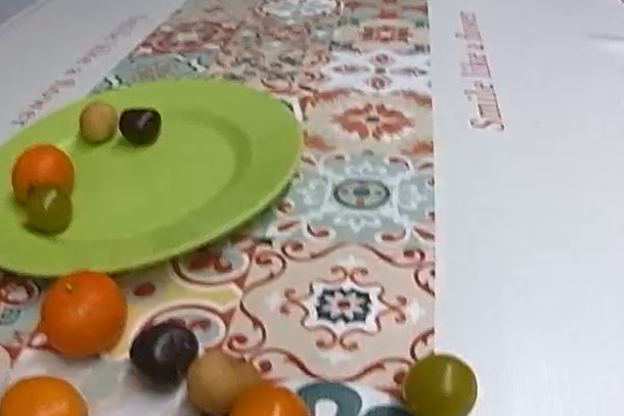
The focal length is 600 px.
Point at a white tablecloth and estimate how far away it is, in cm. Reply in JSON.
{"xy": [615, 232], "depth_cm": 30.2}
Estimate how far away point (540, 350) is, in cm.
24.8
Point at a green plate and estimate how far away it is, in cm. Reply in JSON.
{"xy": [177, 185], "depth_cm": 35.7}
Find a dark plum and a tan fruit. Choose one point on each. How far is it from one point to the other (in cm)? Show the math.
Dark plum: at (164, 353), depth ≈ 24.0 cm
Tan fruit: at (220, 381), depth ≈ 22.5 cm
Difference in the image plane ≈ 2.6 cm
Depth difference = 24.0 - 22.5 = 1.5 cm
Distance = sqrt(difference in the image plane^2 + depth difference^2) = sqrt(2.6^2 + 1.5^2) = 3.0 cm
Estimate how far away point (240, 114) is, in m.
0.399
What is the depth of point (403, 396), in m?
0.225
